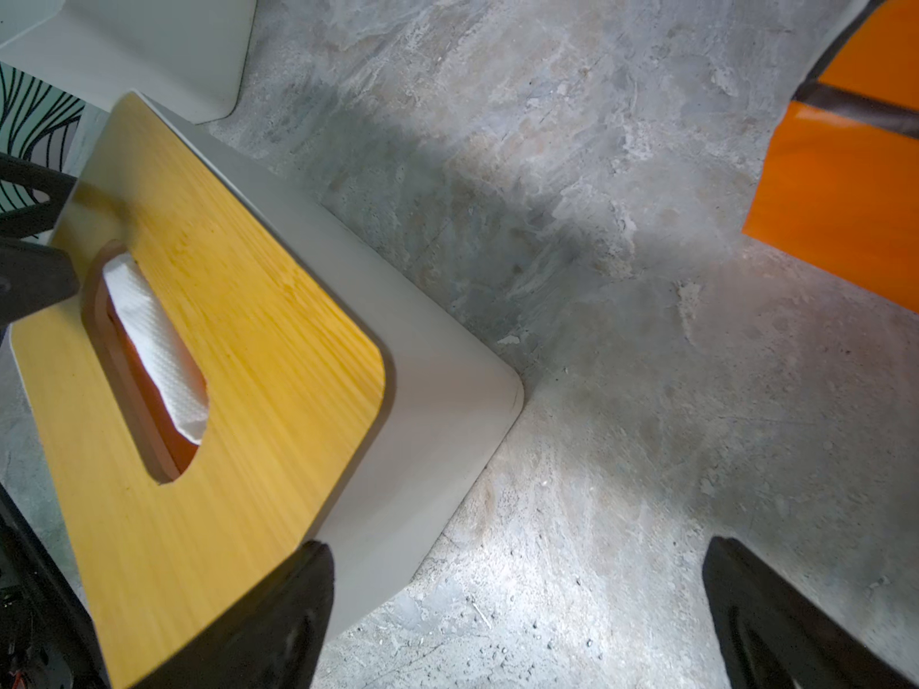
Query: Left or right: where is the orange pack @ 907,190 relative to the jaws?
A) left
B) right
Result: B
Query: Identify whether the white tissue @ 164,355 is left or right of the gripper in the image.
A) left
B) right
Result: A
Query: how much up/down does the arm need to go, in the gripper's frame, to face the white tissue @ 164,355 straight on
A) up by 0.02 m
B) down by 0.02 m
Result: A
Query: How far does the TCP still need to travel forward to reach the level of the orange pack @ 907,190?
A) 0.03 m
B) 0.05 m
Result: A
